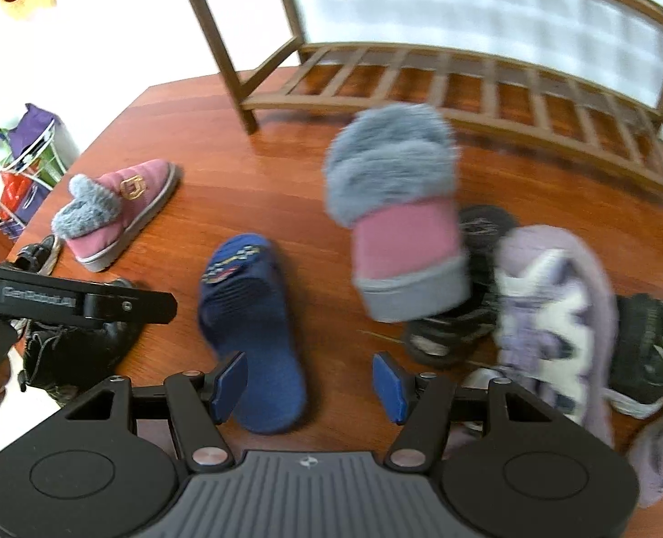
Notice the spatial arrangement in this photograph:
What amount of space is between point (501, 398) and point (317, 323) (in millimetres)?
227

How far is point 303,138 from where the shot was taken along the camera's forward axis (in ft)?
1.443

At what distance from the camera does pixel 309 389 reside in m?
0.265

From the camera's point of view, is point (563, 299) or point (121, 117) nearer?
point (563, 299)

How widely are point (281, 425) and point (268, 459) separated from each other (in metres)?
0.203

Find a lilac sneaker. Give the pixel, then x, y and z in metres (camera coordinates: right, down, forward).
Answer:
(555, 317), at (0.117, 0.024, 0.145)

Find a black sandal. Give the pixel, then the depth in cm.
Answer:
(34, 255), 37.3 cm

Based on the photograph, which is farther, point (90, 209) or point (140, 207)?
point (140, 207)

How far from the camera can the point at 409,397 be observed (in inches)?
3.47

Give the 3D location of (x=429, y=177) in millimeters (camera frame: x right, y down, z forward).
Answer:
(49, -45, 158)

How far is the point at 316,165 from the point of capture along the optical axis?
405 millimetres

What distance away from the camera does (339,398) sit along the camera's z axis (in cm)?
25.7

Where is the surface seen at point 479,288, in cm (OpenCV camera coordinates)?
(9.6, 1.2, 20.4)

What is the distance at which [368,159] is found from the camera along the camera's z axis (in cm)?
15.9

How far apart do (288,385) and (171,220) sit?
0.920 ft

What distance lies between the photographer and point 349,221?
0.587ft

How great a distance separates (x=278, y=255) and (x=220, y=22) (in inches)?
21.91

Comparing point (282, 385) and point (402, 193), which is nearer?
point (402, 193)

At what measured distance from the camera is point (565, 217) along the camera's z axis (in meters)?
0.307
